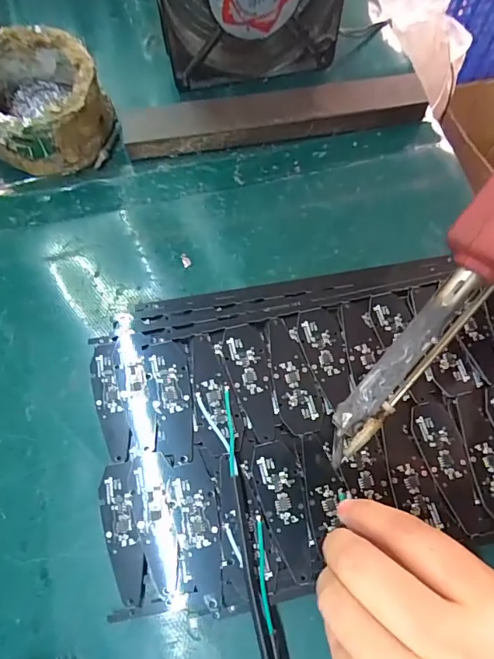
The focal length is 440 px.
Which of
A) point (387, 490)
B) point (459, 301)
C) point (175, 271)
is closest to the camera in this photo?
point (459, 301)

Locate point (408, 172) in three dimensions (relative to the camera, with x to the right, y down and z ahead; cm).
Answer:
(11.3, -10.7, 31.5)

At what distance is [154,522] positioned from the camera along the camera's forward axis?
208 mm

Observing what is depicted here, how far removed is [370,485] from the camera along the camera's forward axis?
0.692ft

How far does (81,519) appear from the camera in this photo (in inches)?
8.54

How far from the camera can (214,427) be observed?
22.4cm

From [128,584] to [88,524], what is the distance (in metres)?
0.037

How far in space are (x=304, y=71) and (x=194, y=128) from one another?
10.7 cm

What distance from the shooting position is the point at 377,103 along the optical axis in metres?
0.316

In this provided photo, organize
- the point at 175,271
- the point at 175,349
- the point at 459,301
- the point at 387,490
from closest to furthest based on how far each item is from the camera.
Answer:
the point at 459,301, the point at 387,490, the point at 175,349, the point at 175,271

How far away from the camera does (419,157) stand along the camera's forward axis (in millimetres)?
317

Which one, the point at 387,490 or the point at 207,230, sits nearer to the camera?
the point at 387,490

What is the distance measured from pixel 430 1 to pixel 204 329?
60.5 cm

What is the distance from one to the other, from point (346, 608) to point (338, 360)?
0.421ft

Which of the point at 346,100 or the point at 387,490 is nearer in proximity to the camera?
the point at 387,490

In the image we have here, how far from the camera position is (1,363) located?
10.10 inches

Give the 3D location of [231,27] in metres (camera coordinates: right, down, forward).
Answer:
(-0.009, -0.194, 0.311)

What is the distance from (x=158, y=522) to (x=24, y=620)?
7.8cm

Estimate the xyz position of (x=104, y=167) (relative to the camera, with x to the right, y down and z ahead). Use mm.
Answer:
(-95, -106, 313)

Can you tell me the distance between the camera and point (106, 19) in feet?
1.237

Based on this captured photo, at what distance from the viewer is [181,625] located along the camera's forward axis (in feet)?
0.638

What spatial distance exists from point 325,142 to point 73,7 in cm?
23.9

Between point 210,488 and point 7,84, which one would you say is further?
point 7,84
